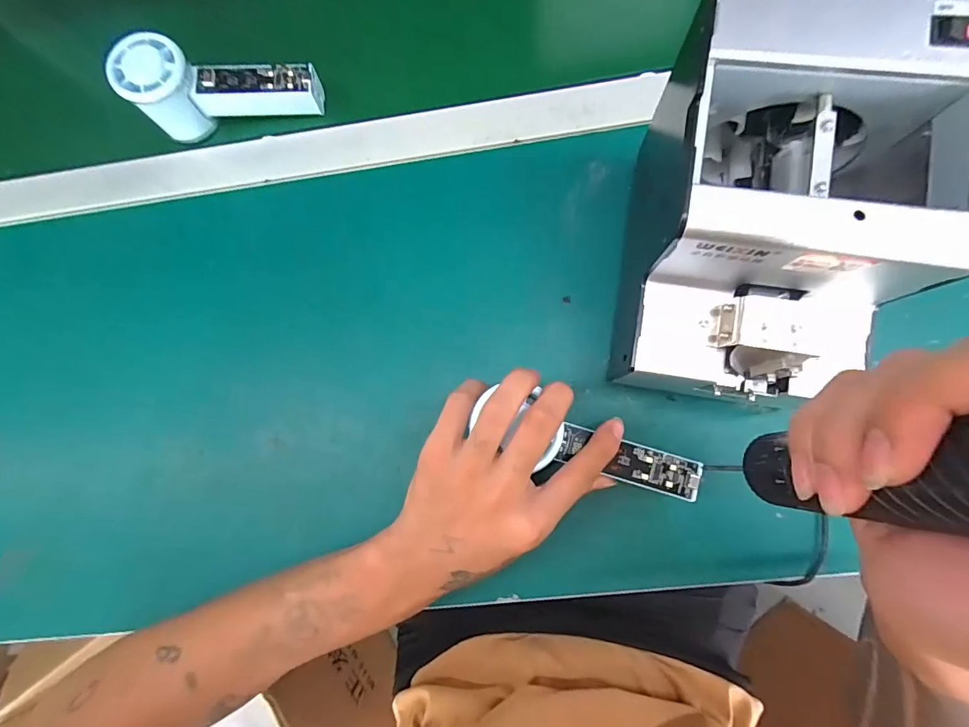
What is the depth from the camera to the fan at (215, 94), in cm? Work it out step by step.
Opposite edges: (104, 70), (324, 115)
Actual size across the line of sight ≈ 17.9 cm
Size in the image = sqrt((324 - 104)^2 + (115 - 70)^2) = 225 px
Focal length ≈ 440 px
Depth = focal length * actual size / size in the image = 440 * 17.9 / 225 = 35.0 cm
